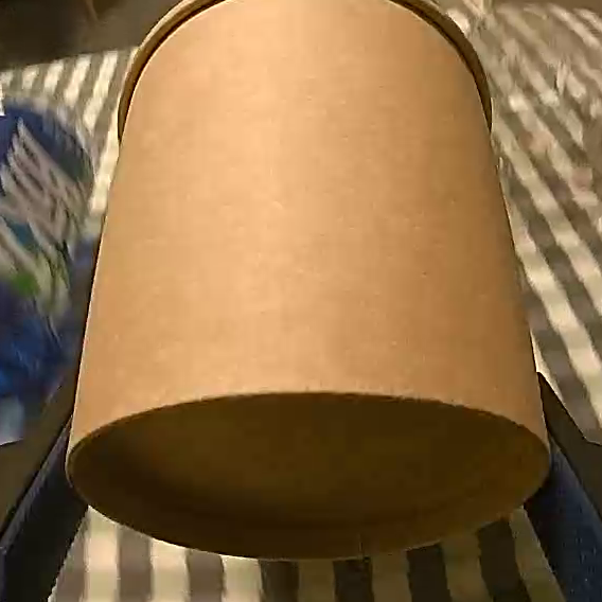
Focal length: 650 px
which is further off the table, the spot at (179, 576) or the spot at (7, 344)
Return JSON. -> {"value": "spot at (7, 344)"}
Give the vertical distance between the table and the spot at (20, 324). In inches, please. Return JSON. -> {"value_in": 1.4}
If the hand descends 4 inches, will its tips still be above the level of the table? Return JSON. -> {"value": false}
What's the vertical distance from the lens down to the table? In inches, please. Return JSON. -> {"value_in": 6.4}
